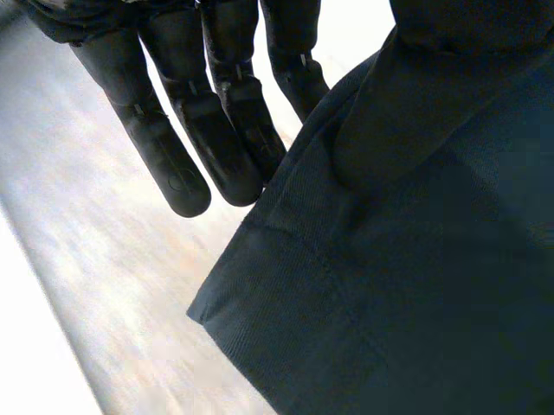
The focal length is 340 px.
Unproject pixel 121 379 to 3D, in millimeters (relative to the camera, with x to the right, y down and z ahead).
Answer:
(-264, 286, 570)

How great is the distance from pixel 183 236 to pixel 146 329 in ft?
0.580

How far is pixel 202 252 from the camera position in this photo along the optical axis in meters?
0.637

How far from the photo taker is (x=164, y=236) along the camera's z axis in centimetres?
64.7

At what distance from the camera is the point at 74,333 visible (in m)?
0.600

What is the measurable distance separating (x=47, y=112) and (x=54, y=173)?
16.2cm

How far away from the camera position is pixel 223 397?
0.531m

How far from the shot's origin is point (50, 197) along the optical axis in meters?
0.686

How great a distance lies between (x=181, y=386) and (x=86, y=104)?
0.631 meters

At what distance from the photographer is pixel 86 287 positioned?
623 millimetres

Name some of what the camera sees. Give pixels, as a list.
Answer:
- shorts (415,285)

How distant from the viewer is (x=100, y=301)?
24.14 inches

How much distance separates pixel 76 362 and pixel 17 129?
0.528m

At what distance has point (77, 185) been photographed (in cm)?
69.1

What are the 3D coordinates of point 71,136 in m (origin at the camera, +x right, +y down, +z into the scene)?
(-0.448, -0.161, 0.732)
